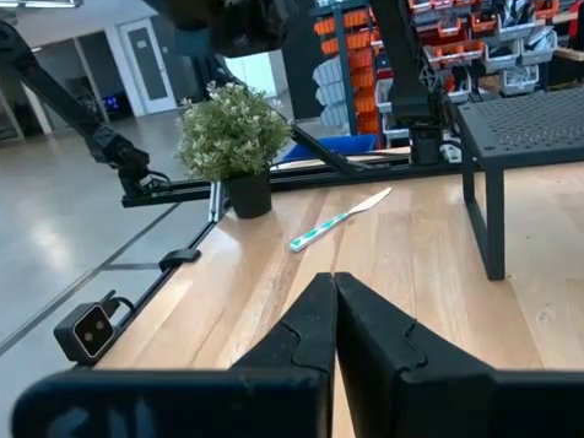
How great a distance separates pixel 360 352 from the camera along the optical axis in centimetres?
7.5

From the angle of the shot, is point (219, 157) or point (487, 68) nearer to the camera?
point (219, 157)

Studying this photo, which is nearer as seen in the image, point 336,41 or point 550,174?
point 550,174

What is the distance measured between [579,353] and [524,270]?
0.117m

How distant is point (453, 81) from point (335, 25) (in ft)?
2.753

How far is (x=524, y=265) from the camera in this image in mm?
418

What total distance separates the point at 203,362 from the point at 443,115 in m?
0.538

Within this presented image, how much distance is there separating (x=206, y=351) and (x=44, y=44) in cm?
545.4

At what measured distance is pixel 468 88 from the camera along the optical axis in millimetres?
2128

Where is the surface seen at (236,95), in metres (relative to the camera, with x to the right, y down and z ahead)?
(-0.084, -0.186, 0.594)

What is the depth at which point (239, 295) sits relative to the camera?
0.478 m

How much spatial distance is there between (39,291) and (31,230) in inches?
55.69

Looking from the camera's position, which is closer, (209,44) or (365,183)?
(209,44)

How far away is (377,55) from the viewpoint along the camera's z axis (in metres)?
2.331

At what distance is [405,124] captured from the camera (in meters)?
0.662

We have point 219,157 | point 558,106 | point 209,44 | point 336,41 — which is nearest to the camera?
point 209,44

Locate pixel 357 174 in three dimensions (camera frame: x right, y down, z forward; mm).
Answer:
(119, -80, 721)

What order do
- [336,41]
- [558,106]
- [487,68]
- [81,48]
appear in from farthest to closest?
1. [81,48]
2. [336,41]
3. [487,68]
4. [558,106]

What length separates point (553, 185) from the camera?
1.854ft

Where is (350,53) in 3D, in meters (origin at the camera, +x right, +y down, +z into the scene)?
(0.376, -1.071, 2.552)

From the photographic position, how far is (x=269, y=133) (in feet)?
2.007

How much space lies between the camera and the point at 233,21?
13.20 inches

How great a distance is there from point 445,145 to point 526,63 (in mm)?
1672
